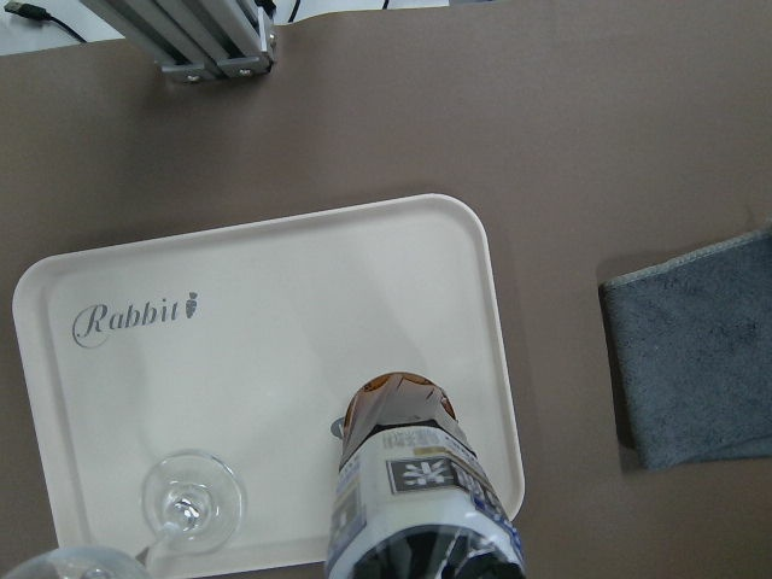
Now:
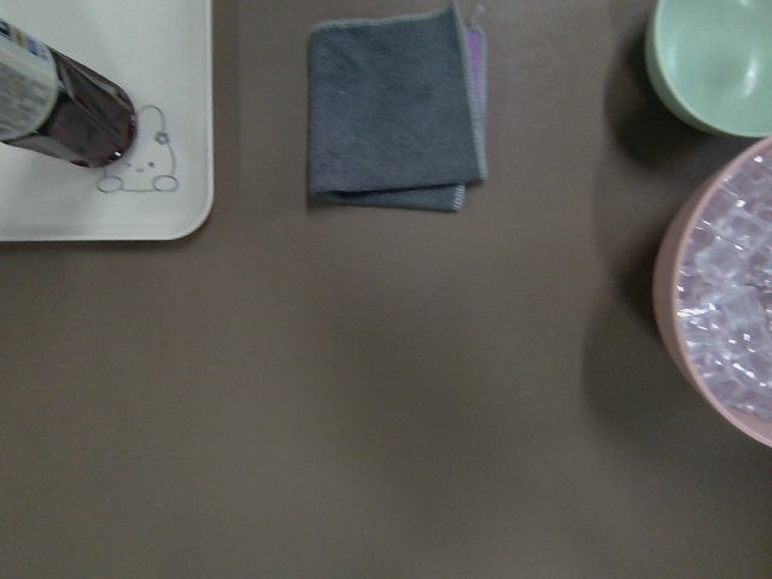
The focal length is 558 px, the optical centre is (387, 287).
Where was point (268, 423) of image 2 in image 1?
out of view
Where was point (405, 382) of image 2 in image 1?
out of view
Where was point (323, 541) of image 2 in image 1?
out of view
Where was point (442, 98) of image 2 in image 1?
[771, 335]
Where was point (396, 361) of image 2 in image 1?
out of view
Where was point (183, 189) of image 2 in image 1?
hidden
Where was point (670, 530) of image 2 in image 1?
out of view
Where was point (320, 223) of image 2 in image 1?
[639, 486]
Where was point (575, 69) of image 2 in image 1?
out of view
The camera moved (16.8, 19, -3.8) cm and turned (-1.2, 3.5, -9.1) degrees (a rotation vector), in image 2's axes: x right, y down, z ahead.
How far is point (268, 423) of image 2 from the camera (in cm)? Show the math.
Match in image 1: out of view, so can't triangulate
Estimated depth ≈ 41.6 cm
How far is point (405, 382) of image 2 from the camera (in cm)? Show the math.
Match in image 1: out of view, so can't triangulate
Estimated depth ≈ 41.4 cm
